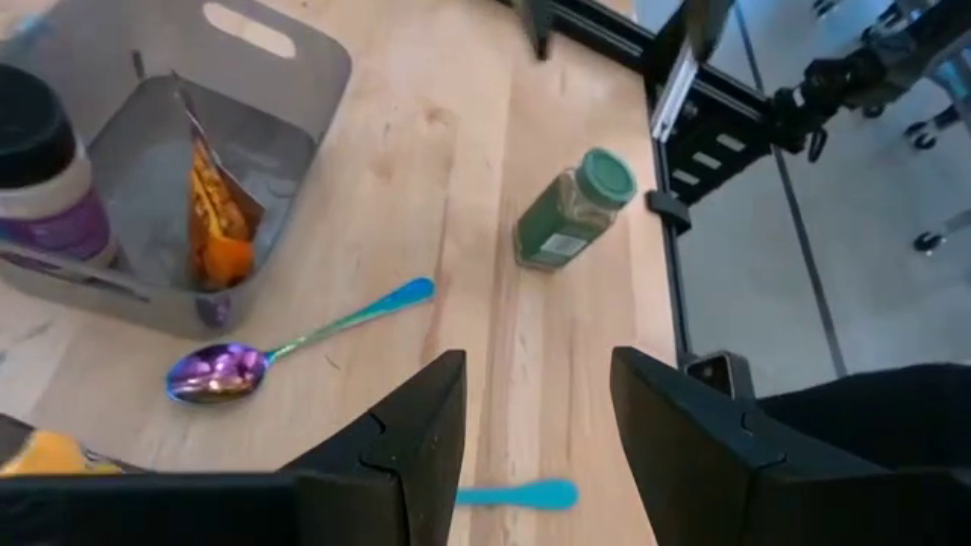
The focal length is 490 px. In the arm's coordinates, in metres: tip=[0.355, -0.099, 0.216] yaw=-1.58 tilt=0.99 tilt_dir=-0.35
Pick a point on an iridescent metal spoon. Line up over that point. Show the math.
Iridescent metal spoon: pixel (222, 372)
Where the gripper would land: (334, 494)
Error right in the picture ≈ -0.070 m
Error up in the picture ≈ 0.051 m
Picture right, in the arm's axes = (cos(yaw), sin(yaw)) = (cos(-1.58), sin(-1.58)) = (-0.009, -1.000)
Picture up, in the arm's axes = (-sin(yaw), cos(yaw)) = (1.000, -0.009)
Move = error right × picture right + error up × picture up = -0.070 × (-0.009, -1.000) + 0.051 × (1.000, -0.009) = (0.052, 0.070) m
Target = tip + move = (0.355, -0.099) + (0.052, 0.070) = (0.407, -0.029) m
Distance to move = √(0.052² + 0.070²) = 0.087 m
Lined up already (within 0.02 m)? 0.087 ≥ 0.02, so no
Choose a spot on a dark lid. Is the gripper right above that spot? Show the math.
Dark lid: pixel (43, 173)
Where the gripper would land: (334, 494)
Error right in the picture ≈ -0.149 m
Error up in the picture ≈ 0.094 m
Picture right, in the arm's axes = (cos(yaw), sin(yaw)) = (cos(-1.58), sin(-1.58)) = (-0.009, -1.000)
Picture up, in the arm's axes = (-sin(yaw), cos(yaw)) = (1.000, -0.009)
Move = error right × picture right + error up × picture up = -0.149 × (-0.009, -1.000) + 0.094 × (1.000, -0.009) = (0.095, 0.148) m
Target = tip + move = (0.355, -0.099) + (0.095, 0.148) = (0.450, 0.049) m
Distance to move = √(0.095² + 0.148²) = 0.176 m
Lined up (within 0.02 m)? 0.176 ≥ 0.02, so no
